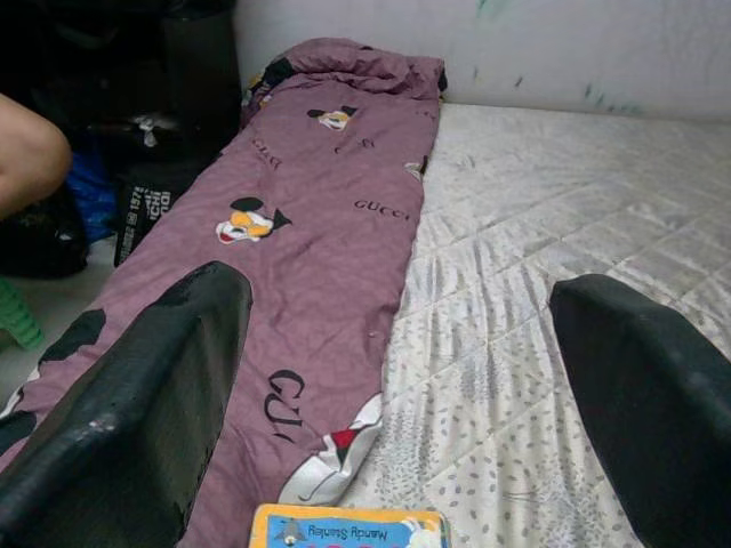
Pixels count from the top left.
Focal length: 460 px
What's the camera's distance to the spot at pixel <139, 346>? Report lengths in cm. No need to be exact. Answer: 7cm
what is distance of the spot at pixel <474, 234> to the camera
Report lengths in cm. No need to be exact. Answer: 78cm
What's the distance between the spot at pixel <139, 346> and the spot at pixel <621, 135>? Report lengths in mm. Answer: 1328mm
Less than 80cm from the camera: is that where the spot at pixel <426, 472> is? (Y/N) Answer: Y
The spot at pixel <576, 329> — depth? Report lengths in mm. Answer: 92mm
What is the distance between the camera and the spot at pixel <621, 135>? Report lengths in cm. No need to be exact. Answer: 116cm
